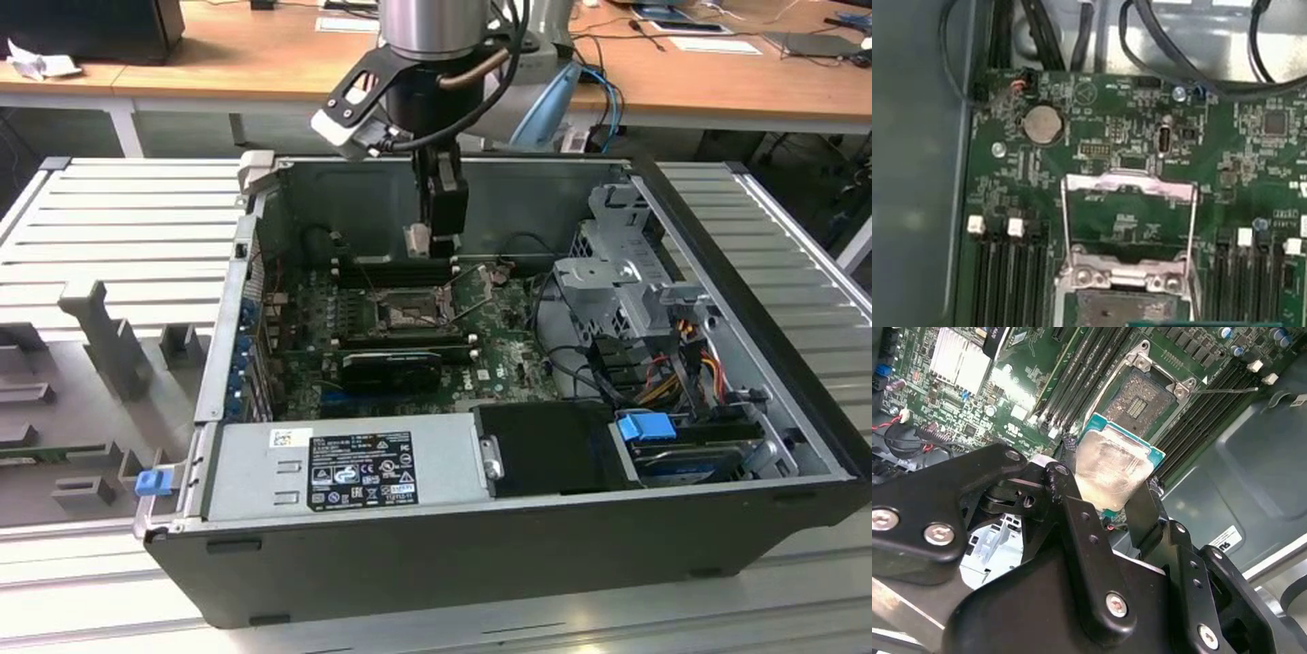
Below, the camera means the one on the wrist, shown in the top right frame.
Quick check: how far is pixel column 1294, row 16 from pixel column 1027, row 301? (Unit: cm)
21.3 cm

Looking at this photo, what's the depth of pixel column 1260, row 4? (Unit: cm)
29.6 cm

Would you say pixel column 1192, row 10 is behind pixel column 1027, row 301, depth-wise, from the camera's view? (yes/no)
no

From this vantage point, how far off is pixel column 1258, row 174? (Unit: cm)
28.5 cm

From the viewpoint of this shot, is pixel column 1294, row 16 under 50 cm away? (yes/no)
yes

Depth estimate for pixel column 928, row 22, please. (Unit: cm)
26.5 cm

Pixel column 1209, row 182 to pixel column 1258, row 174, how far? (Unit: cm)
2.6 cm

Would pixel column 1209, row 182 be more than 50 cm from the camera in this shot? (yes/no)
no

